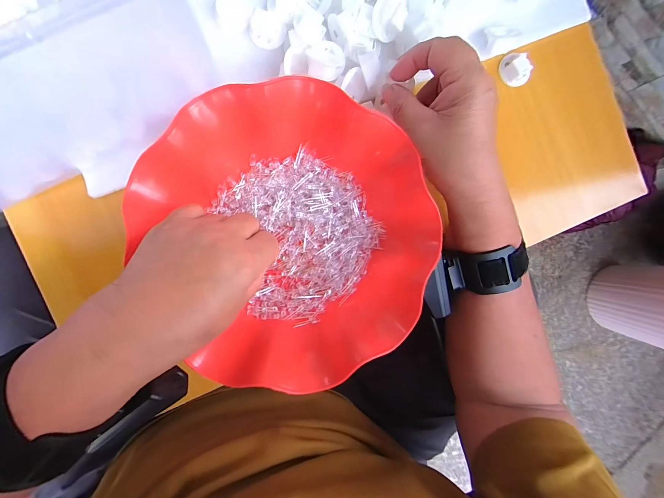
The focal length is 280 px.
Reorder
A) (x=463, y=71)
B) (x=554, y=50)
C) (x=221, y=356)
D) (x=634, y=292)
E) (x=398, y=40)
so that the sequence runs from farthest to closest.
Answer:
(x=634, y=292) → (x=554, y=50) → (x=398, y=40) → (x=221, y=356) → (x=463, y=71)

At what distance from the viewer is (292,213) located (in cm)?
26.2

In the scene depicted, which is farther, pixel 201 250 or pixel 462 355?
pixel 462 355

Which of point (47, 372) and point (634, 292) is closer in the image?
point (47, 372)

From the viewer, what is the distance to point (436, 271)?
239 mm

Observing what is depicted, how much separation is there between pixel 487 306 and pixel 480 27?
10.43 inches

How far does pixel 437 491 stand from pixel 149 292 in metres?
0.257

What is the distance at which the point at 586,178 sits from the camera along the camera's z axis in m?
0.299

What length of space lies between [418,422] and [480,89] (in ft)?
1.120

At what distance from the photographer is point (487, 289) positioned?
0.736 feet

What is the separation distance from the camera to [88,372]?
139 mm

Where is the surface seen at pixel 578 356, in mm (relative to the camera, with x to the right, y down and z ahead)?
(728, 317, 830)

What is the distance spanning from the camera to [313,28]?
0.250 meters

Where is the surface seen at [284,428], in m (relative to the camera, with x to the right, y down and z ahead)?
(-0.043, 0.162, 0.254)

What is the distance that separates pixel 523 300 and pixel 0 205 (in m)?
0.459

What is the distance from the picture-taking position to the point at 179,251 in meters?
0.174

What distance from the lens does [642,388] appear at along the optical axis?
32.80 inches

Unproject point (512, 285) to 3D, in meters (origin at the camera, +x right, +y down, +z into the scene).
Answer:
(0.141, 0.029, 0.219)

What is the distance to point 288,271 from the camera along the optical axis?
268mm

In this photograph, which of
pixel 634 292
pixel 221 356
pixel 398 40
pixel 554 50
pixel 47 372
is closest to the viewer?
pixel 47 372

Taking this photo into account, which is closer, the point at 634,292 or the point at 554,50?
the point at 554,50

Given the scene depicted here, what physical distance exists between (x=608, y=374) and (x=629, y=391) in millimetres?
80

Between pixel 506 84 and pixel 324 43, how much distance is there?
19.1 centimetres
